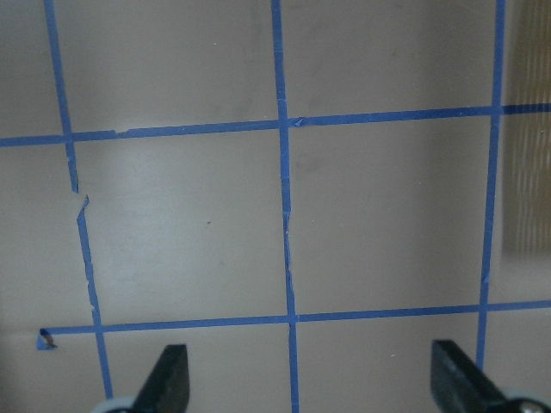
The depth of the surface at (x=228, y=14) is 0.428 metres.
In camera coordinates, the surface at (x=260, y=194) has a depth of 0.470 metres.
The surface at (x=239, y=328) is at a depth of 0.508 metres.
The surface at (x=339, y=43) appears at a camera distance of 0.433 metres.
